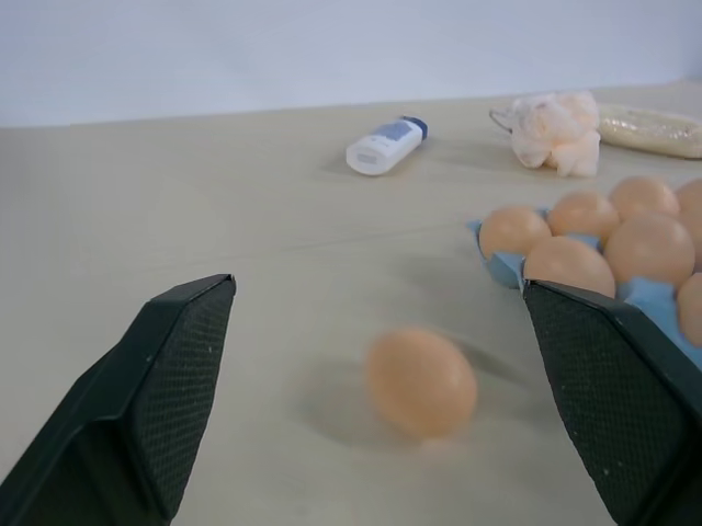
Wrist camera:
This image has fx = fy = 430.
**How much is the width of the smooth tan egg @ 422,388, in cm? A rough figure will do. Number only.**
4

